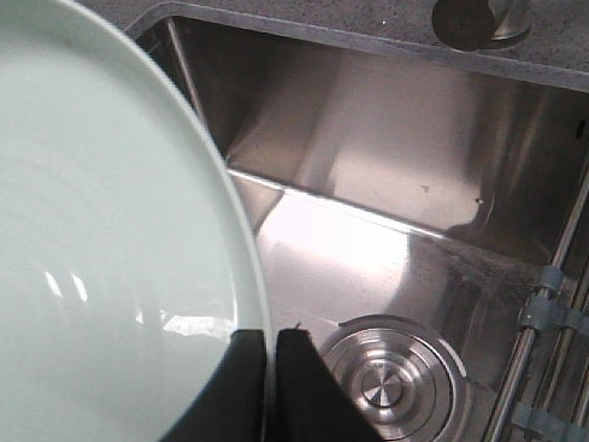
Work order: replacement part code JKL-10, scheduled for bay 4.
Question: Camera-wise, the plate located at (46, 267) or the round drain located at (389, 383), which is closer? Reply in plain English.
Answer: Should be the plate.

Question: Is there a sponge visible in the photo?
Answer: No, there is not.

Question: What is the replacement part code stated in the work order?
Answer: The replacement part code is JKL-10.

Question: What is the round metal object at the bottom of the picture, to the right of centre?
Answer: A sink drain

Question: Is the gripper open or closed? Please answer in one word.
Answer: Closed

